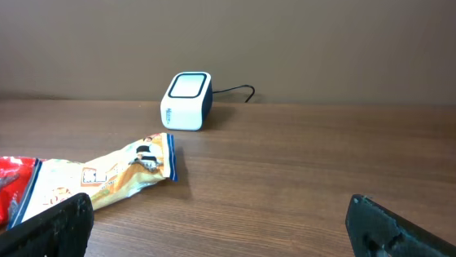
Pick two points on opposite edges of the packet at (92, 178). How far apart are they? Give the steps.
Actual span ≈ 20.7 cm
Endpoints: (25, 195), (175, 159)
Apparent span = √((175 − 25)² + (195 − 159)²) = 154 px
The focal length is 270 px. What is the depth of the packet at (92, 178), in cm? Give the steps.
Depth = focal length × actual span ÷ apparent span = 270 × 20.7 ÷ 154 = 36.3 cm
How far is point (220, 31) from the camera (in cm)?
59.3
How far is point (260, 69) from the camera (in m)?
0.607
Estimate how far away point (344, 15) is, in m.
0.516
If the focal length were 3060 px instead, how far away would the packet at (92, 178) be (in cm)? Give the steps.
Depth = focal length × actual span ÷ apparent span = 3060 × 20.7 ÷ 154 = 411.3 cm
